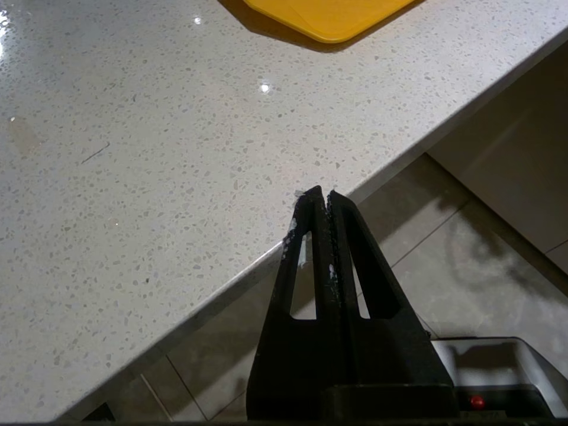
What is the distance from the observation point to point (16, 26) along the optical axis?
36.1 centimetres

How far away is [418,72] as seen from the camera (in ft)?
1.068

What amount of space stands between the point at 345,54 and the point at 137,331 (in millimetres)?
274

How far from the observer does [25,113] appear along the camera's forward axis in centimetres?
31.8

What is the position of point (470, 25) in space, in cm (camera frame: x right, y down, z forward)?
(16.8, -17.0, 34.8)

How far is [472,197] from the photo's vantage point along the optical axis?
4.032ft

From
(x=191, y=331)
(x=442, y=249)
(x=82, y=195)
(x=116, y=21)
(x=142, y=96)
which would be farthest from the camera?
(x=442, y=249)

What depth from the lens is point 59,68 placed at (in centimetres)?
33.7

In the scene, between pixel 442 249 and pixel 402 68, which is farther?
pixel 442 249

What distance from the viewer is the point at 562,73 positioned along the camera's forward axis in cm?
70.6

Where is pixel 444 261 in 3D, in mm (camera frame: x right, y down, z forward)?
(475, 144, 1140)

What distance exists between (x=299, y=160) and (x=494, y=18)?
236mm

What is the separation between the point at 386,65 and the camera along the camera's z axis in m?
0.330

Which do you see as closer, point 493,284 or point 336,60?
point 336,60

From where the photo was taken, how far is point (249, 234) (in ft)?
0.873

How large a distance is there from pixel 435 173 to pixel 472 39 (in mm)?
995

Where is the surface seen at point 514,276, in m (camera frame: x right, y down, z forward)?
(0.671, 0.185, 1.110)

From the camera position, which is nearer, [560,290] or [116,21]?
[116,21]

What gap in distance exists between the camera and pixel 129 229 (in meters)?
0.271

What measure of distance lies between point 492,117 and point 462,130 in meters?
0.104

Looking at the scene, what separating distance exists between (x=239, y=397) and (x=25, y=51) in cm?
91.2

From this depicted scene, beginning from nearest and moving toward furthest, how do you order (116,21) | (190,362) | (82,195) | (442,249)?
1. (82,195)
2. (116,21)
3. (190,362)
4. (442,249)

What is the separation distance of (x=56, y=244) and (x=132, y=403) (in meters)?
0.918
